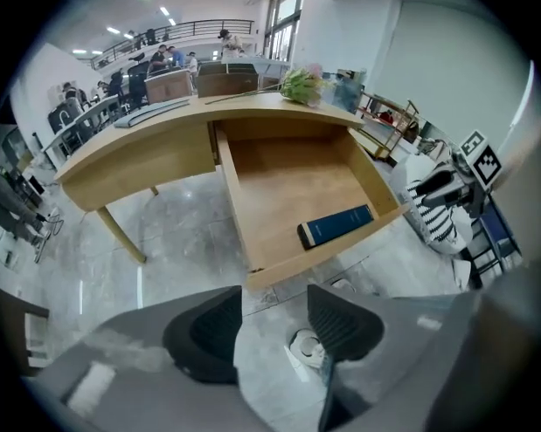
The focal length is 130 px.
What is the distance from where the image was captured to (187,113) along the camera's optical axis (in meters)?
0.16

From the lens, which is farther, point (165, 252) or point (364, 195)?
point (165, 252)

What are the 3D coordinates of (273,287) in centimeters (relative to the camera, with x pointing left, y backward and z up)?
(-0.8, -42.1, -24.8)

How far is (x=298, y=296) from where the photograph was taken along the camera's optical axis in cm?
40.7

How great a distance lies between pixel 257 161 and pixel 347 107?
1.99 m

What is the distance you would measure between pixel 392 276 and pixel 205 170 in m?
0.85

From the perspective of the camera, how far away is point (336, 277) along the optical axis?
45.5 cm

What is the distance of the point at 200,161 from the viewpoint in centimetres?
24.8

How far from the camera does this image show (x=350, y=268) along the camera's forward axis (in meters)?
0.48

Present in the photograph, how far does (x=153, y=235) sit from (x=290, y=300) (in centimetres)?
64.3

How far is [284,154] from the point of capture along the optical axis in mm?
295

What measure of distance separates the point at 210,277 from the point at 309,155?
0.50 metres

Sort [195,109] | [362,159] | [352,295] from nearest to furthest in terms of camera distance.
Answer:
1. [352,295]
2. [195,109]
3. [362,159]

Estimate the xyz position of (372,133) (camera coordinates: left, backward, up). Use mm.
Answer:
(-1350, -1327, 1114)

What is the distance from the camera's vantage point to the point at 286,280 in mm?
438

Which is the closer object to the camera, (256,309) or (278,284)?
(256,309)

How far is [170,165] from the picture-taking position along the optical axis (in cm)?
22.4

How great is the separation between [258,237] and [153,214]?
68.0cm

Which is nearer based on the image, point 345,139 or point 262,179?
point 262,179

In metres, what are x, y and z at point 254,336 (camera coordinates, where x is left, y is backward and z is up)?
(0.052, -0.319, -0.374)

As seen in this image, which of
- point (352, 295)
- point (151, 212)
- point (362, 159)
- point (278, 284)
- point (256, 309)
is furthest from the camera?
point (151, 212)

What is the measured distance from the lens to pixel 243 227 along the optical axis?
0.476 feet

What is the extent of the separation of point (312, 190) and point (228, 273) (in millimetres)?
392
